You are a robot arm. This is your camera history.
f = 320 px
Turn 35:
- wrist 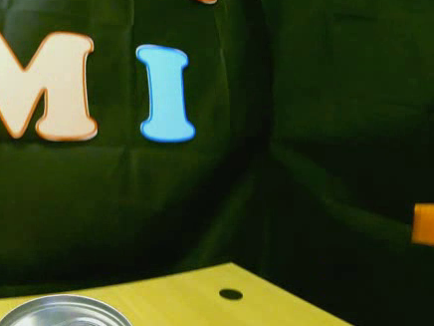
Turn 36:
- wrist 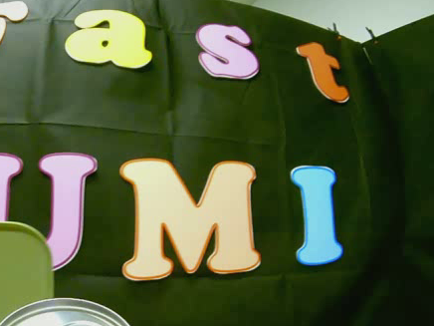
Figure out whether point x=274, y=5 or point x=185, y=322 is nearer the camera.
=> point x=185, y=322
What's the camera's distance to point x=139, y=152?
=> 0.691 m
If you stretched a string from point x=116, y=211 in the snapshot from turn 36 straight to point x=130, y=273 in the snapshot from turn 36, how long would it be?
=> 0.157 m
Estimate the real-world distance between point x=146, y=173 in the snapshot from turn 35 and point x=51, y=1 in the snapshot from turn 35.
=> 0.529 m
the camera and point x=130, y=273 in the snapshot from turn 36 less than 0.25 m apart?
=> no
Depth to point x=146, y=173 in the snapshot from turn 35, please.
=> 0.742 m
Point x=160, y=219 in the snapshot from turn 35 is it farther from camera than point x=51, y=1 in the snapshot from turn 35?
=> yes
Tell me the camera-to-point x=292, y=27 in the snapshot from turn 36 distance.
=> 1.060 m
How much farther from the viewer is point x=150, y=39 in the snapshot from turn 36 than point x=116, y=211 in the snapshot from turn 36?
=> 0.175 m
